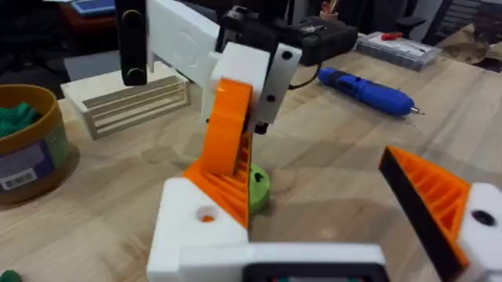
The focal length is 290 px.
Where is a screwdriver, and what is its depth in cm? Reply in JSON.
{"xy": [384, 98], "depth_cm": 54.5}
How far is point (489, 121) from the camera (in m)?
0.562
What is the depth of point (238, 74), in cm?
16.5
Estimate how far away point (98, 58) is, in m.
1.320
